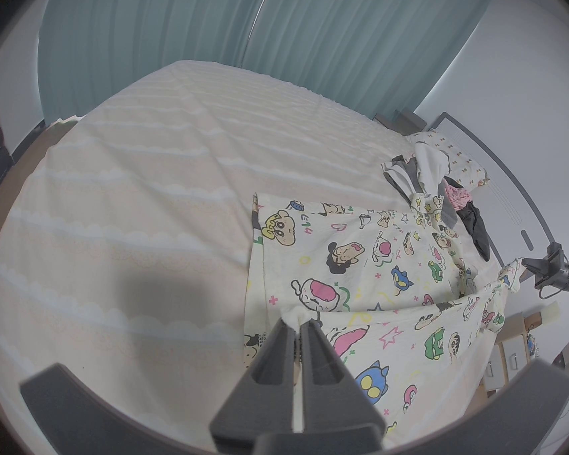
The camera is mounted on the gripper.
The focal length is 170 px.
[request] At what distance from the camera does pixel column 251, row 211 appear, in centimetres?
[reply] 20.2 cm.
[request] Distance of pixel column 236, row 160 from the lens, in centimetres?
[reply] 24.6 cm.
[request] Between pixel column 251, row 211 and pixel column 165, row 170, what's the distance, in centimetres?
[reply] 12.9 cm.
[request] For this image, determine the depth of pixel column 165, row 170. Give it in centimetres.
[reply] 19.4 cm.
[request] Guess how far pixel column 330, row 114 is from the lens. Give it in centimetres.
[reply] 64.0 cm.
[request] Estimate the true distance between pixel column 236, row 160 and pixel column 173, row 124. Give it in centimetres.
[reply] 15.4 cm.
